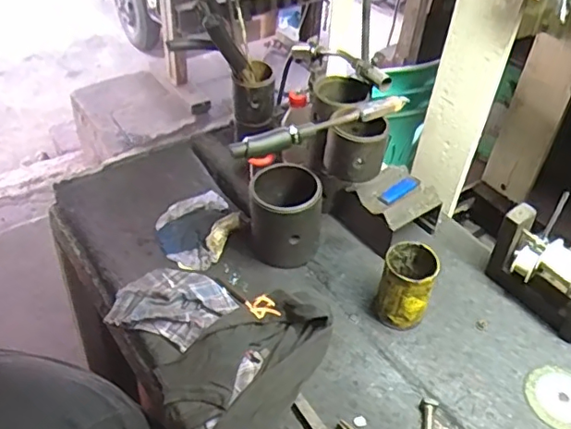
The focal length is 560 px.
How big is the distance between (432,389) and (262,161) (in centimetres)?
48.5

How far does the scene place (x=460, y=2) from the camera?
3.203 feet

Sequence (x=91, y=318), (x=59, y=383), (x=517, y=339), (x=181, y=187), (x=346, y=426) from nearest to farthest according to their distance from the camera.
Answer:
(x=59, y=383), (x=346, y=426), (x=517, y=339), (x=181, y=187), (x=91, y=318)

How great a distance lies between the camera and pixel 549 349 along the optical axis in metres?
0.824

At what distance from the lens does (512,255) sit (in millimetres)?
846

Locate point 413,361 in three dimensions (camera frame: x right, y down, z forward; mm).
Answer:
(181, 207, 799)

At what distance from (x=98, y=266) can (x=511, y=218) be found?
0.644 metres

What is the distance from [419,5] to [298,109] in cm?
148.0

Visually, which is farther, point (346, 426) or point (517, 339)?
point (517, 339)

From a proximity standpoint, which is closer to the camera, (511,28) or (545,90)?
(511,28)

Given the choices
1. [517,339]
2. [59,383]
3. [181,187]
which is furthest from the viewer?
[181,187]

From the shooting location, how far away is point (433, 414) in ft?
2.408

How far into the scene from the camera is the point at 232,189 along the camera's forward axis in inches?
44.77

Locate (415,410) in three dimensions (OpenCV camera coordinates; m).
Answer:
(0.172, 0.260, 0.747)

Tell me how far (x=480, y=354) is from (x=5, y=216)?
214.9cm

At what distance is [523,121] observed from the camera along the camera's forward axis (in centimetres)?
129.3

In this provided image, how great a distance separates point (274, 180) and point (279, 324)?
23.1 cm

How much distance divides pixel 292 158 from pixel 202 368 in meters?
0.416

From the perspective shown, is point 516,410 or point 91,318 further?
point 91,318

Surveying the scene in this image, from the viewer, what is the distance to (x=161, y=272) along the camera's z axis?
2.937 feet

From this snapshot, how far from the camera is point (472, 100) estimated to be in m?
1.025

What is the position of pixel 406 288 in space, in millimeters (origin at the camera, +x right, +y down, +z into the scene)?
(168, 103, 778)

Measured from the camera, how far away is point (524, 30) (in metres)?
1.165
